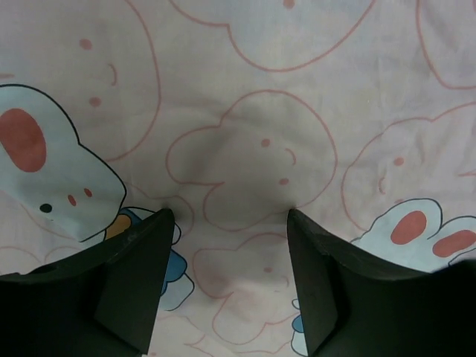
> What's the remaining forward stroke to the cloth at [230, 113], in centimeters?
Around 1.7 cm
